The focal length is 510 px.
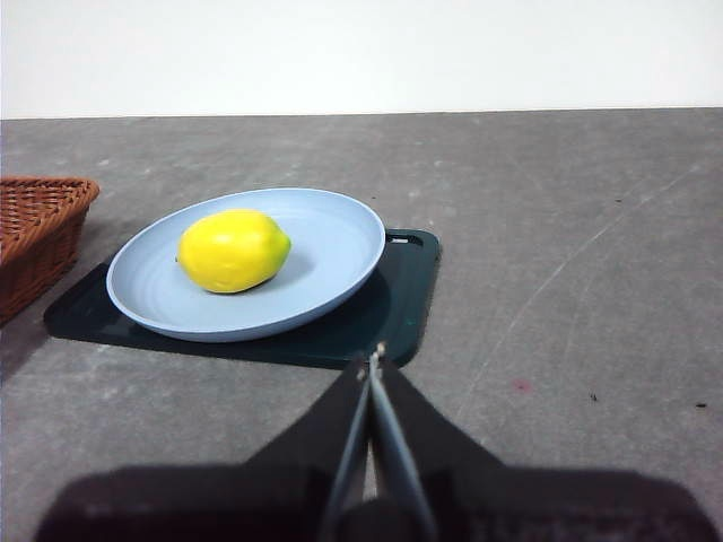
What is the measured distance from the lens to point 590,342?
1.012 feet

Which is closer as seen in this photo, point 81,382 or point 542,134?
point 81,382

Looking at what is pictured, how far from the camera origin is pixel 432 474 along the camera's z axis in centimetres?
7.1

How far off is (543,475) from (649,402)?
0.250 m

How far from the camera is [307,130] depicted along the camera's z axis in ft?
2.296

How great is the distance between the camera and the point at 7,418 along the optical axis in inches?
11.52

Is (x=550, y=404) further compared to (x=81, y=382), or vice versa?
(x=81, y=382)

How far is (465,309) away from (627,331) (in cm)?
9.9

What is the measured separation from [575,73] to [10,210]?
655 mm

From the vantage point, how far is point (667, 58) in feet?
2.095

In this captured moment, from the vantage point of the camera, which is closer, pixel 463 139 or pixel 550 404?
pixel 550 404

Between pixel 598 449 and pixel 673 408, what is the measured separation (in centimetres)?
5.2

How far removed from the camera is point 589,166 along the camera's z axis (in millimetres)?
525

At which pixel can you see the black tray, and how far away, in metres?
[401, 305], 0.347 metres

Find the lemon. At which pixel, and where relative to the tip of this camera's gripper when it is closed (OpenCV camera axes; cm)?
(233, 250), offset (-9.2, -4.2, 21.4)

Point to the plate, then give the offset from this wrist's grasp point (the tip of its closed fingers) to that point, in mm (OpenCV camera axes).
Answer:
(328, 254), offset (-34, -41, 274)

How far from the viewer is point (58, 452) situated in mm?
270

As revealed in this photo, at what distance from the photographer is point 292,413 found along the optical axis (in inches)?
11.04

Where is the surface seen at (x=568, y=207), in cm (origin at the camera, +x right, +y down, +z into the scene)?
(17.7, -5.6, 45.6)

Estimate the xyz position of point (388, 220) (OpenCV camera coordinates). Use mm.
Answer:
(16, -44, 464)
